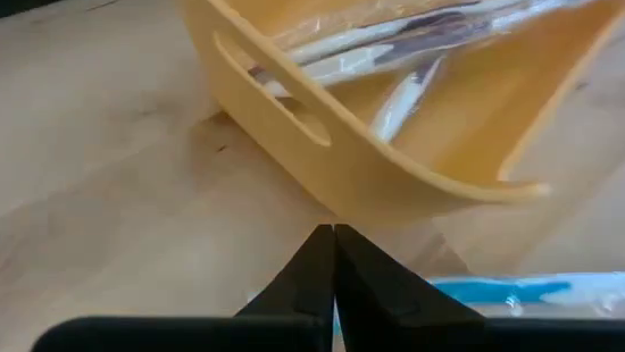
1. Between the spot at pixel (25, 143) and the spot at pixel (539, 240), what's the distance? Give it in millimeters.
229 millimeters.
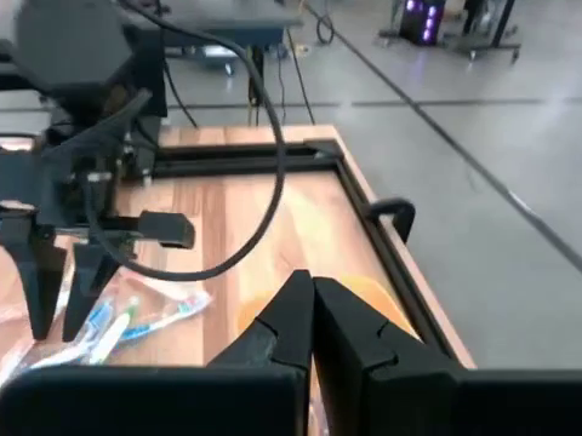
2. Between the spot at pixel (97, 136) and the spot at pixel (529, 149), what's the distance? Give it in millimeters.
3057 millimeters.
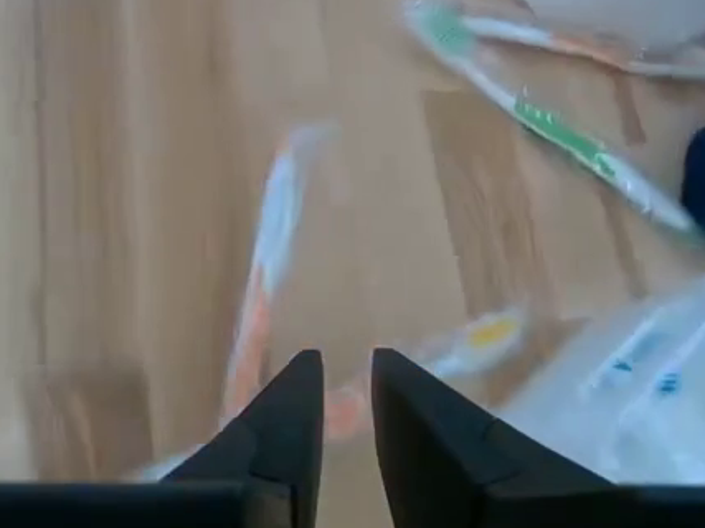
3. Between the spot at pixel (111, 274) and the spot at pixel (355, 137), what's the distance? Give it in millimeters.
117 millimeters.
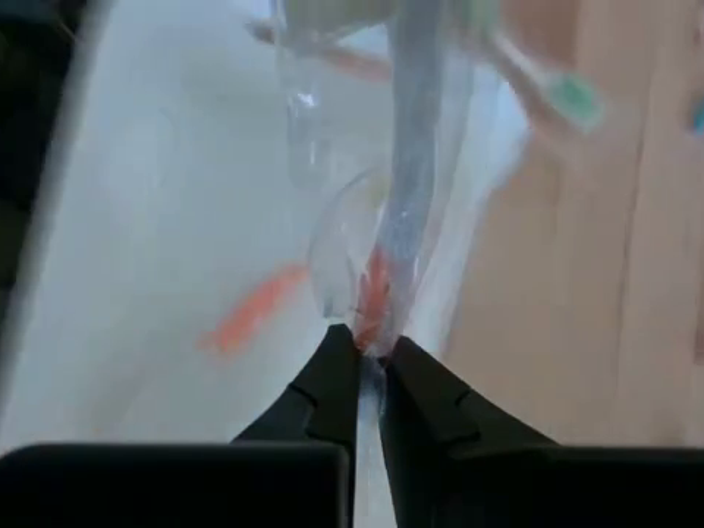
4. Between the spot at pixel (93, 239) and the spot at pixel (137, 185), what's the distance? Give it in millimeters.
31 millimeters.
